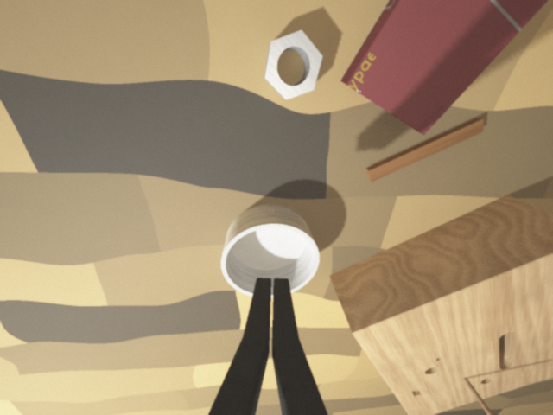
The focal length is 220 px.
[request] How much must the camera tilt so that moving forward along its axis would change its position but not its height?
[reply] ~60 deg.
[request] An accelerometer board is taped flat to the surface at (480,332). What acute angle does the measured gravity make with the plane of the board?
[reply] ~90 deg.
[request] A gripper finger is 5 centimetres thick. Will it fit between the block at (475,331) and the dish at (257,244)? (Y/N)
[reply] N.
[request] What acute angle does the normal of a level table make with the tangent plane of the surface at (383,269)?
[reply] ~0 deg.
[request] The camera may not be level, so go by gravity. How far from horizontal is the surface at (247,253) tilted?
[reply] ~0 deg.
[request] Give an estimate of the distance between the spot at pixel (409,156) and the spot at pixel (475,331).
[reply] ~15 centimetres.
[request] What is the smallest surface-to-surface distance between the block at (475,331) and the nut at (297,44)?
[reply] ~15 centimetres.
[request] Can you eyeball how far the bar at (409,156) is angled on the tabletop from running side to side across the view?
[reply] ~25 deg.
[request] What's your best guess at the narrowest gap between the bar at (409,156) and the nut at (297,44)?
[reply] ~7 centimetres.
